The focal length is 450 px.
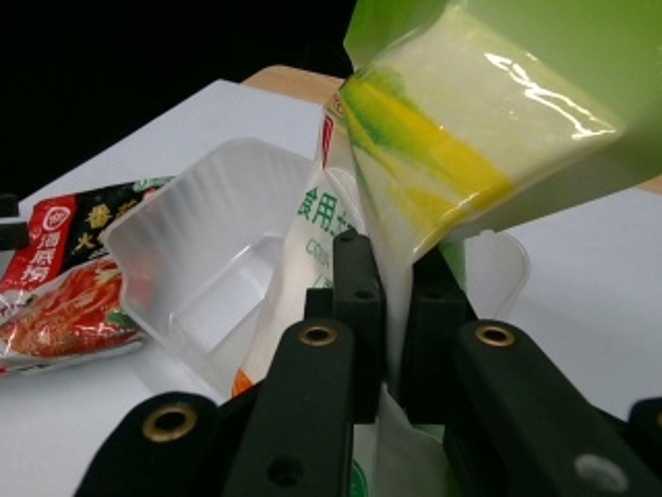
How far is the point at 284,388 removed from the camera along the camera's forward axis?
6.2 cm

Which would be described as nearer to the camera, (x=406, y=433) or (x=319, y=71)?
(x=406, y=433)

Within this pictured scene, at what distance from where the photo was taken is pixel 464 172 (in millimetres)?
85

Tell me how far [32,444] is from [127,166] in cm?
31.5

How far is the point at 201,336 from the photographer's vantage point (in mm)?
330

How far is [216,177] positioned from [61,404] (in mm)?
193

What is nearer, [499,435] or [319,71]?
[499,435]

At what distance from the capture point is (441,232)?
85 mm

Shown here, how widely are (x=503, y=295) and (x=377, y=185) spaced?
13.4 cm

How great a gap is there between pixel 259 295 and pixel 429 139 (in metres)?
0.273

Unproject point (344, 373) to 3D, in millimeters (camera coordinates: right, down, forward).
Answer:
(2, 18, 65)

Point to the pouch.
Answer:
[483, 133]

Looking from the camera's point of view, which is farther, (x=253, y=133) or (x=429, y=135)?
(x=253, y=133)

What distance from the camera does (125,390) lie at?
0.312m

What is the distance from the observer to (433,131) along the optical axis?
3.58 inches

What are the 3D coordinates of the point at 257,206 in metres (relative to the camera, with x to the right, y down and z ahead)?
(-0.059, -0.034, 0.363)

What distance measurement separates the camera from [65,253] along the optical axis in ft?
1.297

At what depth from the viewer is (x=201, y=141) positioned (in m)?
0.523
